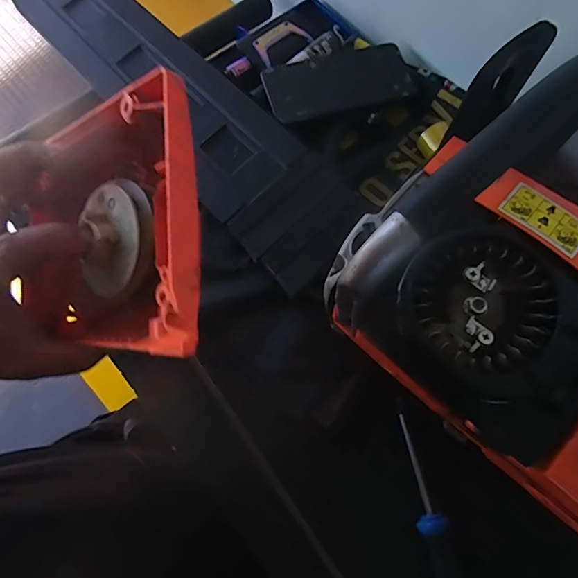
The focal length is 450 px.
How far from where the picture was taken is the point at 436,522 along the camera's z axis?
0.38 m

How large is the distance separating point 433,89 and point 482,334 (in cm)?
33.5

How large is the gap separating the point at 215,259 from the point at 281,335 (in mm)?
101

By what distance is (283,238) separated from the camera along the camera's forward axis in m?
0.45

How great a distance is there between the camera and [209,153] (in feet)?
1.57

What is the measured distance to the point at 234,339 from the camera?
43.5 cm

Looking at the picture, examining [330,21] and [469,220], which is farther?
[330,21]

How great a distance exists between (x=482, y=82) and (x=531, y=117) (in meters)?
0.13

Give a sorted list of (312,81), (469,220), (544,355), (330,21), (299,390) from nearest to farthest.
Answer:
(544,355), (469,220), (299,390), (312,81), (330,21)

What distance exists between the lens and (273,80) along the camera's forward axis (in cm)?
49.9

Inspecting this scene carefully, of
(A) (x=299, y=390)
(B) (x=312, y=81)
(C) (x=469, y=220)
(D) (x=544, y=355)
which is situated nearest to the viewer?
(D) (x=544, y=355)

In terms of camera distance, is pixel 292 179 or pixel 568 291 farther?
pixel 292 179

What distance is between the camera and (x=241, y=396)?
0.43 metres

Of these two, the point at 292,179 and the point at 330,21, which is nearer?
the point at 292,179

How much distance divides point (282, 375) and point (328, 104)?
0.29 meters

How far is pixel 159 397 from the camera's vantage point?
0.41 meters

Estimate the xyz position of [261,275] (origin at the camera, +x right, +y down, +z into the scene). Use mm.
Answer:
(-27, -13, 439)

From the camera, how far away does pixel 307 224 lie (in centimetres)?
44.4

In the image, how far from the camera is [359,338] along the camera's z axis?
0.37 metres

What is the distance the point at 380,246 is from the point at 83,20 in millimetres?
540

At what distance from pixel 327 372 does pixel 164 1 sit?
1.01 meters

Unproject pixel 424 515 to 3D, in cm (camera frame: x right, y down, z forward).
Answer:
(11.6, 19.4, 38.3)

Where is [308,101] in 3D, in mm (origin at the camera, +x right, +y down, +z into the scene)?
(21, -204, 486)
